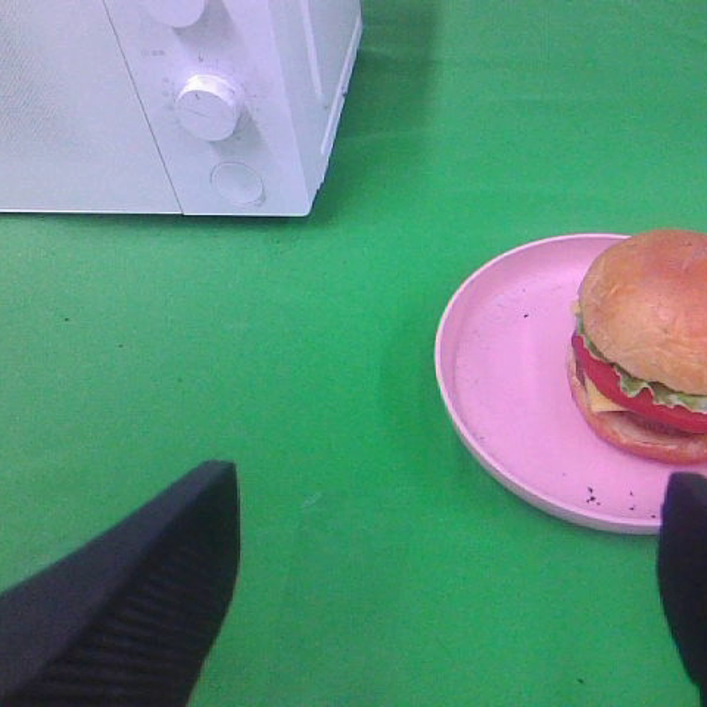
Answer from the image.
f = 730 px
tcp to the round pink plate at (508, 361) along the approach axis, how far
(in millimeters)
About 309 mm along the axis.
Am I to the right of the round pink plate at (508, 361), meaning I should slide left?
Nope.
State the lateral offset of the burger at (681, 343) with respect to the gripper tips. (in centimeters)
I'd say 10.9 cm right.
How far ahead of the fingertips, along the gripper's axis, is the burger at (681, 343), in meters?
0.215 m forward.
